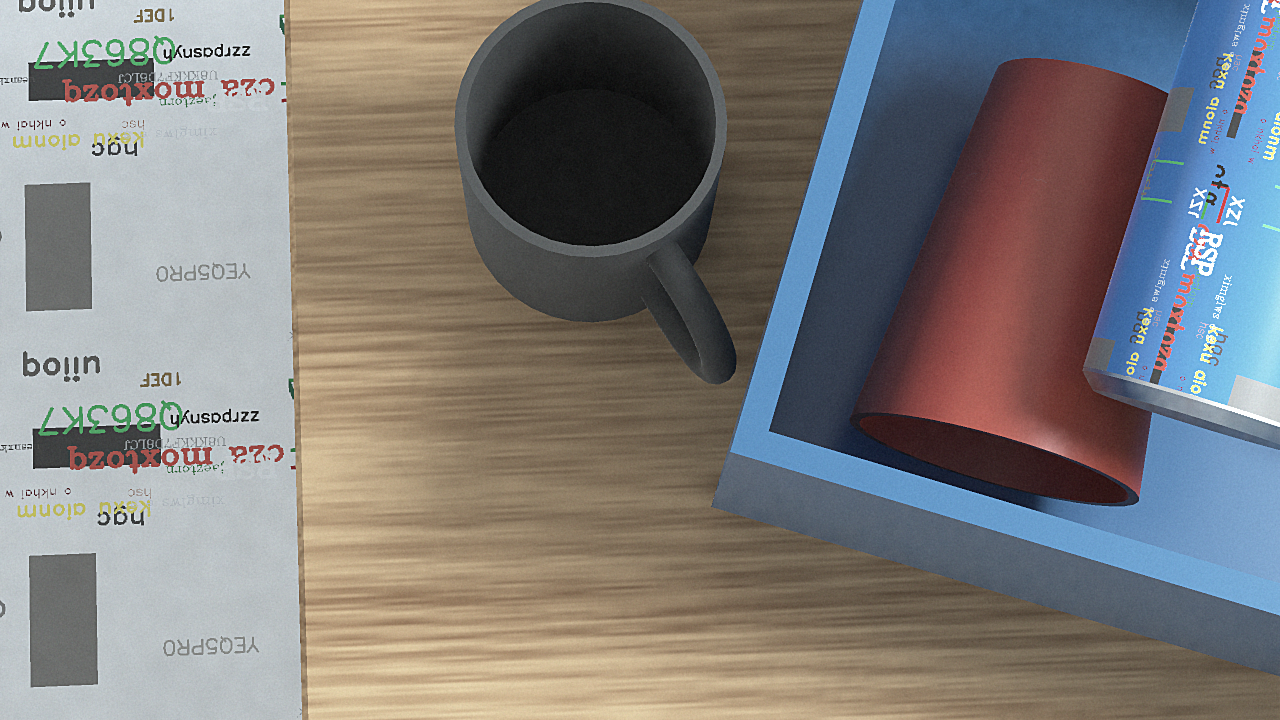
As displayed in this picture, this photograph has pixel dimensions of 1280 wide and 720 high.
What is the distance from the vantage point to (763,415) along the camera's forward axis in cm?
82.4

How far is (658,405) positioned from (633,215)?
0.188 feet

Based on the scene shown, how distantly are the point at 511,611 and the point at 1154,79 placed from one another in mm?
250

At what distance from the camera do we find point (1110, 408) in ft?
2.853

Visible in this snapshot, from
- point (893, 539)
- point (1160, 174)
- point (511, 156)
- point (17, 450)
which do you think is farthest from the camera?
point (17, 450)

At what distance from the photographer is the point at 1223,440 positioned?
3.096ft

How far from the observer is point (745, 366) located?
3.109 feet

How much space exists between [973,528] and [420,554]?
0.612 feet

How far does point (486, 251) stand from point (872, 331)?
11.8 centimetres

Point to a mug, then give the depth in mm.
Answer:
(598, 168), 952 mm

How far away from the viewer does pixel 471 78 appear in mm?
858

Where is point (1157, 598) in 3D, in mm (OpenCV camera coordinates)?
(138, 64, 853)

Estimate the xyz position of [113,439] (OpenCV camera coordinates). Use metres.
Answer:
(-0.275, 0.042, 1.672)

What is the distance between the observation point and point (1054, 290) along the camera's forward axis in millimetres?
870

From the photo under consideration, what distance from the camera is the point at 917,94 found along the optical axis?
3.146 ft

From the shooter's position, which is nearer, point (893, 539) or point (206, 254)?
point (893, 539)

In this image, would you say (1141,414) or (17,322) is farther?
(17,322)

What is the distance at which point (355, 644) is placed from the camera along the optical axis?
932mm
